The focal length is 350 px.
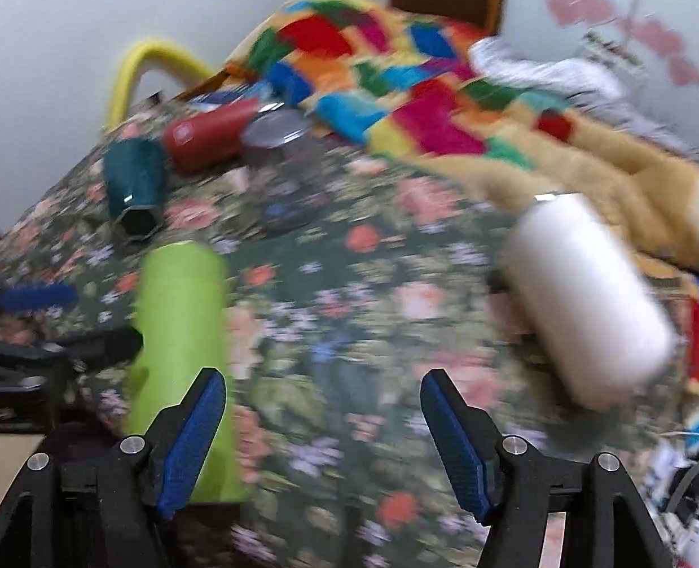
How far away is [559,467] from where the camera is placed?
0.067 m

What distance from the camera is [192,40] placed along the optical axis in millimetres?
1080

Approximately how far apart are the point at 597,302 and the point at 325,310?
7.04 inches

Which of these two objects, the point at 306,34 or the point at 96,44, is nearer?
the point at 306,34

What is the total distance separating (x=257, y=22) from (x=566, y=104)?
1485mm

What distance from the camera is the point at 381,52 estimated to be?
0.685m

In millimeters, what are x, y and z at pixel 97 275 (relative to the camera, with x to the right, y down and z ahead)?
(-231, -8, 260)

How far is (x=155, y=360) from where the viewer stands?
16.6 centimetres

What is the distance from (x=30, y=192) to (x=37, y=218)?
0.795m

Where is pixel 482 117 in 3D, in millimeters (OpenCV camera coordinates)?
(253, -307, 565)

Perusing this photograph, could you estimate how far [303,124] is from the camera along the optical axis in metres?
0.239

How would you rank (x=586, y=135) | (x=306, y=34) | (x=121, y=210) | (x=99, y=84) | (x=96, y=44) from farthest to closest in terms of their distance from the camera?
(x=99, y=84)
(x=96, y=44)
(x=306, y=34)
(x=586, y=135)
(x=121, y=210)

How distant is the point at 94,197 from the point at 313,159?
1.103 ft

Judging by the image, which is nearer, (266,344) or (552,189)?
(266,344)

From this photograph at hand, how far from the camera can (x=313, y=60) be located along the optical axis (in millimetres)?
576

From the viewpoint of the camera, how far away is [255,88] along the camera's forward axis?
589 mm

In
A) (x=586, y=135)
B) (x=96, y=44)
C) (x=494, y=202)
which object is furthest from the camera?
(x=96, y=44)

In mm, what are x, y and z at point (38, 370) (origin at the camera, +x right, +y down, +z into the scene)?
(-109, 31, 84)

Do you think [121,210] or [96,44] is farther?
[96,44]

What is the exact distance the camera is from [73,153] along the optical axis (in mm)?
896

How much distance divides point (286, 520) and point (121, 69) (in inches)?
54.75

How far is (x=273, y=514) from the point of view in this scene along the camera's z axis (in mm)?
167

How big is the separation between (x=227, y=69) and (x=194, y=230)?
0.685 meters
